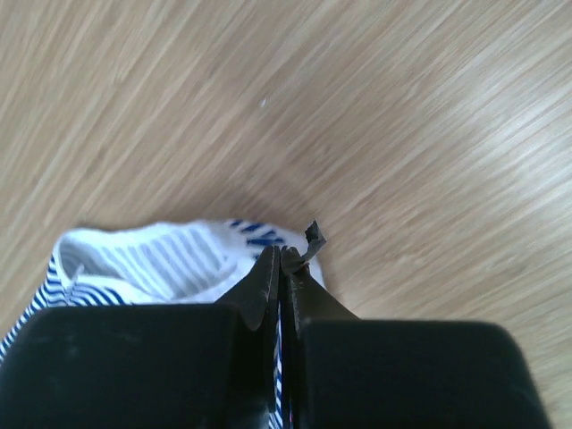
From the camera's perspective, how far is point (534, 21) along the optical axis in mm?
135

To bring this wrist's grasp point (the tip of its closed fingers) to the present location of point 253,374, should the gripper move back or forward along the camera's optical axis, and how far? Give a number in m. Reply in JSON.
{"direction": "back", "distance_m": 0.095}

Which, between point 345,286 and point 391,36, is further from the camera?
point 345,286

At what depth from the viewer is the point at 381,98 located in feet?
0.521

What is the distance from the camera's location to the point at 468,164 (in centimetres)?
15.5

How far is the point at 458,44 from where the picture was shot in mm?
144

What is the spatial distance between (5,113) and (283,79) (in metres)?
0.195

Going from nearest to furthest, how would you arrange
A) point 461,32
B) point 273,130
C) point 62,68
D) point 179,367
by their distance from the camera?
point 179,367
point 461,32
point 273,130
point 62,68

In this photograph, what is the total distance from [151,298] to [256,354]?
0.203 m

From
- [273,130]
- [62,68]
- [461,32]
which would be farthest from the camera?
[62,68]

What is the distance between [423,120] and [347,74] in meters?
0.040

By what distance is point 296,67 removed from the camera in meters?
0.166

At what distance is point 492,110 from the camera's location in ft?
0.482

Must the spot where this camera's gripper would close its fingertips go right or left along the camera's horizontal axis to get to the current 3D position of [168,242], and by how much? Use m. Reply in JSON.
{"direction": "left", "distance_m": 0.071}

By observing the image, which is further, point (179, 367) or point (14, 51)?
point (14, 51)

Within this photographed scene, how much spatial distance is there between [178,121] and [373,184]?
111 millimetres

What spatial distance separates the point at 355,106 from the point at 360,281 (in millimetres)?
89

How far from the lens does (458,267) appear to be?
169 mm

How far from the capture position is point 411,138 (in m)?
0.159

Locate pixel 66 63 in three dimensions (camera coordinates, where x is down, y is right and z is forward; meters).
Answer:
(-0.089, -0.130, 0.205)

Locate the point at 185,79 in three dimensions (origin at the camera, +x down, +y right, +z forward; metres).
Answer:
(-0.071, -0.054, 0.185)

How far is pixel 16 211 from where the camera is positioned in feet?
0.828

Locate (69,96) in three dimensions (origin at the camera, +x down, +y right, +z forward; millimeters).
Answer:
(-71, -132, 210)

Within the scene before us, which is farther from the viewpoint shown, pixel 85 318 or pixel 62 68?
pixel 62 68

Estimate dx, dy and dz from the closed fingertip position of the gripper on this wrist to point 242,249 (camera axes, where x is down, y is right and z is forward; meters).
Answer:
(0.003, -0.023, 0.052)

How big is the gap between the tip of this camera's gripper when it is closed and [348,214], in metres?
0.048

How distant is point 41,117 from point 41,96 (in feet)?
0.044
